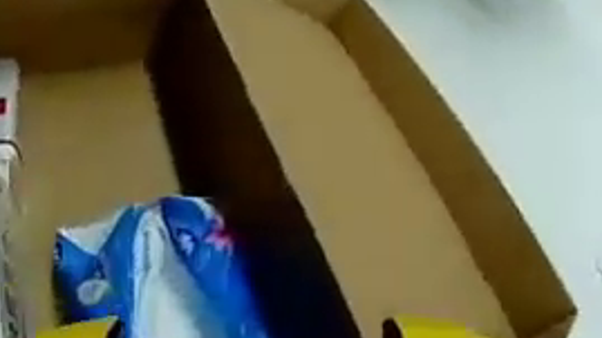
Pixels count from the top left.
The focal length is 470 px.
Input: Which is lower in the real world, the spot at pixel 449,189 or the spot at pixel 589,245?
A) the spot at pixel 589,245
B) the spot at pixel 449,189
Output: A
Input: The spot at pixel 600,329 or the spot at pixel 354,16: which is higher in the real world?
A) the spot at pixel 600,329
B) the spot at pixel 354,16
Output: B
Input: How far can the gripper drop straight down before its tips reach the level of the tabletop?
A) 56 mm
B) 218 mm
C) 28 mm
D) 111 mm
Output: D
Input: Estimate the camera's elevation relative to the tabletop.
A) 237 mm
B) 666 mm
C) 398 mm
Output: A
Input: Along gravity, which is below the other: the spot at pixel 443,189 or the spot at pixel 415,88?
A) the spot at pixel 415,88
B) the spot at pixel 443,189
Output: B
